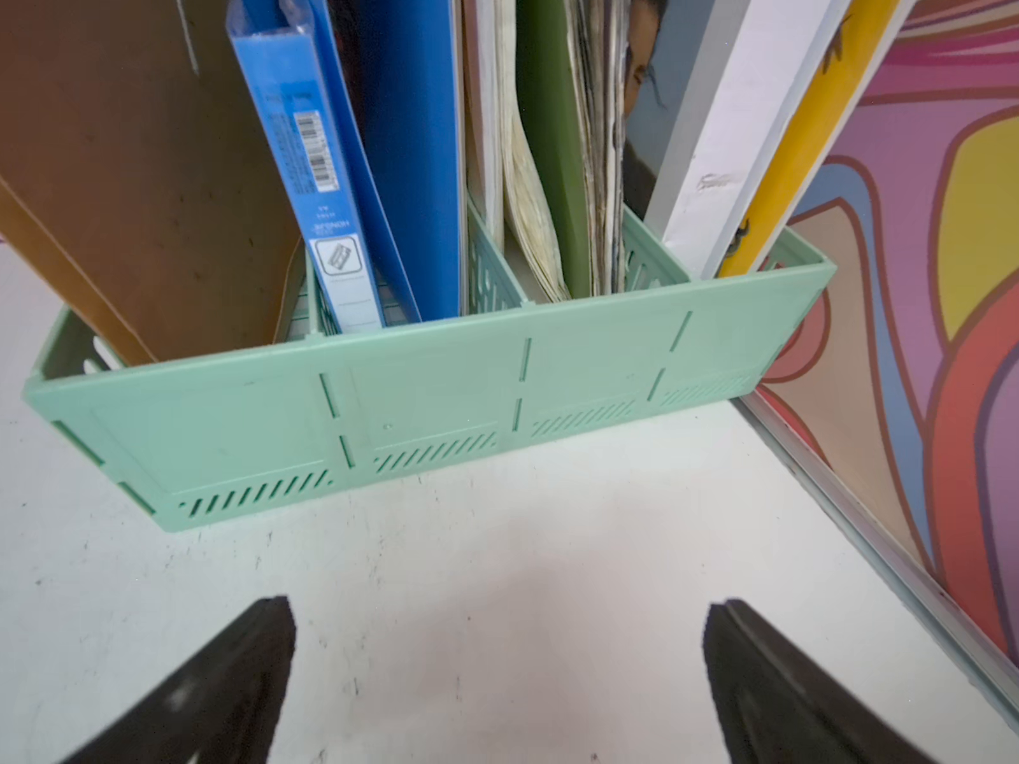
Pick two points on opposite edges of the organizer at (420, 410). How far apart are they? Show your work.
Physical size: about 32.4 cm
Edge pixels: (56, 427), (777, 356)
Apparent size = sqrt((777 - 56)^2 + (427 - 356)^2) = 724 px
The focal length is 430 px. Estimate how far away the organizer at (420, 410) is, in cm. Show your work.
Depth = focal length * physical size / apparent size = 430 * 32.4 / 724 = 19.2 cm
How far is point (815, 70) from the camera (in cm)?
17.3
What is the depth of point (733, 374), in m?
0.250
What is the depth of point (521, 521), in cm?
21.1
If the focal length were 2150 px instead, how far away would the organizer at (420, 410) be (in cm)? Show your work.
Depth = focal length * physical size / apparent size = 2150 * 32.4 / 724 = 96.2 cm
